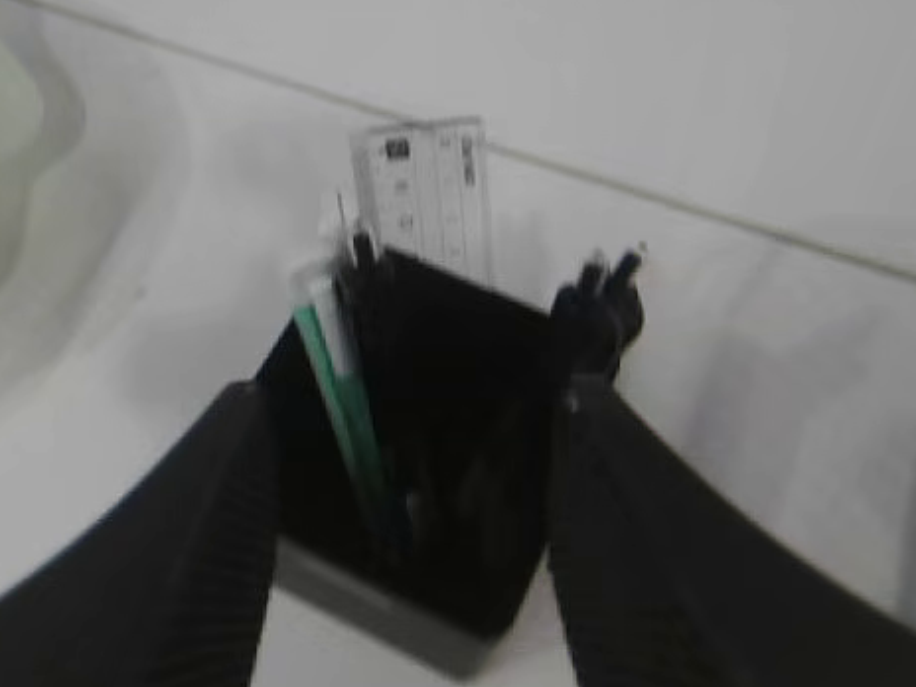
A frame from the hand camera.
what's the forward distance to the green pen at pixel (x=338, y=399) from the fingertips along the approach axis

Approx. 9.8 centimetres.

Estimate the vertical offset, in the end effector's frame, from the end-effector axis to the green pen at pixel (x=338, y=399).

Down 7.0 centimetres.

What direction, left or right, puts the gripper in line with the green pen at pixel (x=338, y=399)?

Left.

